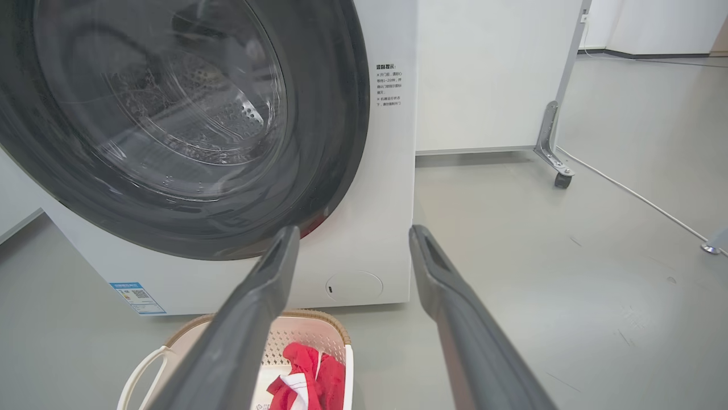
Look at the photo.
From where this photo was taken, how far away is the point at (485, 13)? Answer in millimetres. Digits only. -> 830
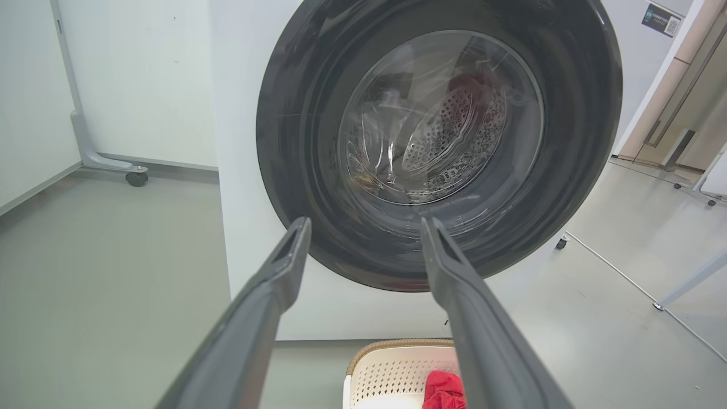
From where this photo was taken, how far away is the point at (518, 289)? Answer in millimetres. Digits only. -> 613
